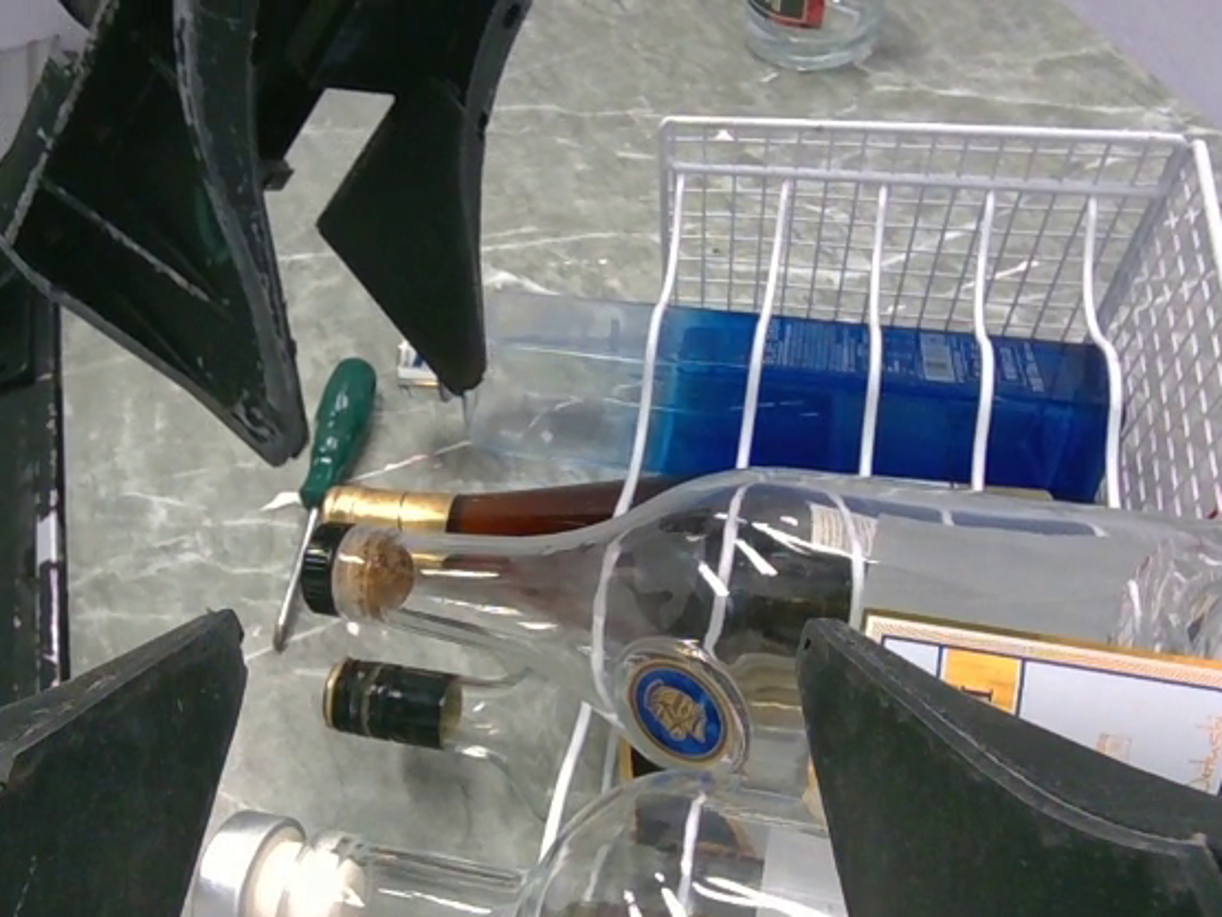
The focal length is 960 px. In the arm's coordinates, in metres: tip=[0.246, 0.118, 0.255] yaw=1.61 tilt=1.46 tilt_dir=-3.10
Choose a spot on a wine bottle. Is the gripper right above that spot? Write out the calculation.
Wine bottle: pixel (1146, 627)
Going straight down, the gripper lands at: (564, 813)
Error right in the picture: about 0.140 m
Error up in the picture: about 0.037 m
Picture right, in the arm's axes = (cos(yaw), sin(yaw)) = (cos(1.61), sin(1.61)) = (-0.039, 0.999)
Picture up, in the arm's axes = (-sin(yaw), cos(yaw)) = (-0.999, -0.039)
Move = error right * picture right + error up * picture up = 0.140 * (-0.039, 0.999) + 0.037 * (-0.999, -0.039) = (-0.042, 0.138) m
New position = tip + move = (0.246, 0.118) + (-0.042, 0.138) = (0.204, 0.256) m
Distance to move = sqrt((-0.042)^2 + 0.138^2) = 0.144 m
Lined up (within 0.02 m)? 0.144 >= 0.02, so no
